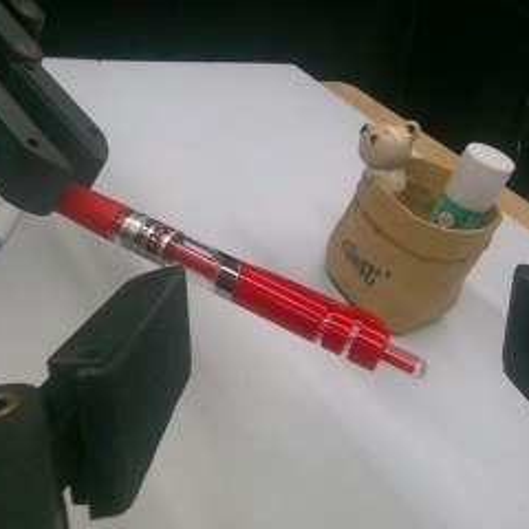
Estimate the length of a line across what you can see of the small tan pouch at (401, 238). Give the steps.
Physical size ~ 7.2 cm
Opposite edges: (349, 207), (463, 275)
Size in pixels = sqrt((463 - 349)**2 + (275 - 207)**2) = 133 px
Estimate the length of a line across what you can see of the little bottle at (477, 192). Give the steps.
Physical size ~ 2.4 cm
Opposite edges: (451, 177), (493, 202)
Size in pixels = sqrt((493 - 451)**2 + (202 - 177)**2) = 49 px
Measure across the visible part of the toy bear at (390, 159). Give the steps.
Physical size ~ 3.3 cm
Opposite edges: (390, 124), (390, 190)
Size in pixels = 190 - 124 = 66 px
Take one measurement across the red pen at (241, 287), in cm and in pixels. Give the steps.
Physical size ~ 1.2 cm
Opposite edges: (234, 303), (252, 265)
Size in pixels = sqrt((252 - 234)**2 + (303 - 265)**2) = 42 px
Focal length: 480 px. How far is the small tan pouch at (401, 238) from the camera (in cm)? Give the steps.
Depth = focal length * physical size / size in pixels = 480 * 7.2 / 133 = 26.0 cm
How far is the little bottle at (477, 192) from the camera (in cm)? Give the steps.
Depth = focal length * physical size / size in pixels = 480 * 2.4 / 49 = 23.5 cm
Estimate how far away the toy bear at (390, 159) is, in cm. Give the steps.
Depth = focal length * physical size / size in pixels = 480 * 3.3 / 66 = 24.0 cm
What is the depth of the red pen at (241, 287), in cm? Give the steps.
Depth = focal length * physical size / size in pixels = 480 * 1.2 / 42 = 13.7 cm
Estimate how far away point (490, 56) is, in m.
1.341
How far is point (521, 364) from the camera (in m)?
0.094
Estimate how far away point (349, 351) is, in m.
0.126
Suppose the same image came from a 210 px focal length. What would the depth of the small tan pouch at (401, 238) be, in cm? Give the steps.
Depth = focal length * physical size / size in pixels = 210 * 7.2 / 133 = 11.4 cm
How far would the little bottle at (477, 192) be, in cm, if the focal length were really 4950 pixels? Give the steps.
Depth = focal length * physical size / size in pixels = 4950 * 2.4 / 49 = 242.4 cm
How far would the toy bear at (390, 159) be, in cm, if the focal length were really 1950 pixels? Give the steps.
Depth = focal length * physical size / size in pixels = 1950 * 3.3 / 66 = 97.5 cm
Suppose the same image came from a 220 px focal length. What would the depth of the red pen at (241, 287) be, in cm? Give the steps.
Depth = focal length * physical size / size in pixels = 220 * 1.2 / 42 = 6.3 cm
